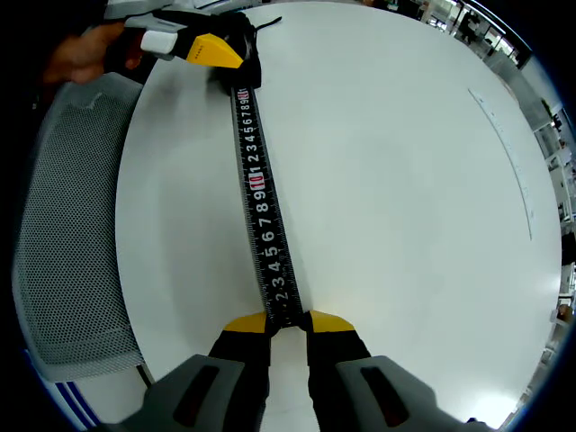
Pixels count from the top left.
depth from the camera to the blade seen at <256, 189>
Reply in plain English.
Estimated at 12.7 centimetres.
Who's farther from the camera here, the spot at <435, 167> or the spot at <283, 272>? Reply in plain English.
That's the spot at <435, 167>.
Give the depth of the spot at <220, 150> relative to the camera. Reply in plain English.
Looks like 15.1 centimetres.
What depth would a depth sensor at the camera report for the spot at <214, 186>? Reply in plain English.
It's about 14.6 centimetres away.
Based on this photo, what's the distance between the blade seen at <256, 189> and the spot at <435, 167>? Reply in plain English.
It's about 16.6 centimetres.
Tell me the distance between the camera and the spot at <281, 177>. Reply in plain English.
I'd say 14.3 centimetres.
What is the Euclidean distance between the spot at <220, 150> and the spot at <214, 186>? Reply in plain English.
I'd say 3.5 centimetres.
